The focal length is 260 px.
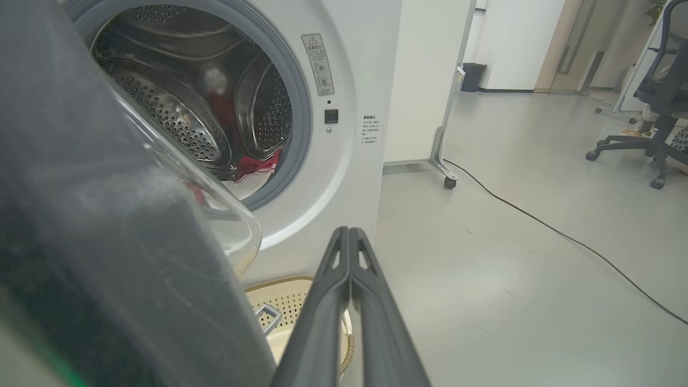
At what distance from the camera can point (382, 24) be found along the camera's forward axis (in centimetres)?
27.7

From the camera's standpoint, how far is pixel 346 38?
27.3 centimetres

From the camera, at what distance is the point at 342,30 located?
266 mm

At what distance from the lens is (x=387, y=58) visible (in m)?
0.30
